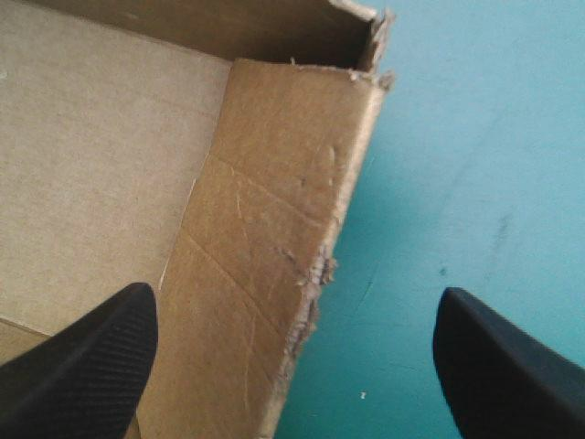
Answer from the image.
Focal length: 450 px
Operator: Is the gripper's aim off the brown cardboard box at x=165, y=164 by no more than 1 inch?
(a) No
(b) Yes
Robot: (a)
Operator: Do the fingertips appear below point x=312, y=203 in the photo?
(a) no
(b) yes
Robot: (b)
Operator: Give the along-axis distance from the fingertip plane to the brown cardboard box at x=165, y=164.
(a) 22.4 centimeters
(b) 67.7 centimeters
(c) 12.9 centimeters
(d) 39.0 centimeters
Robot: (c)
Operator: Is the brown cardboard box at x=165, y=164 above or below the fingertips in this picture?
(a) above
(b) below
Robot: (a)
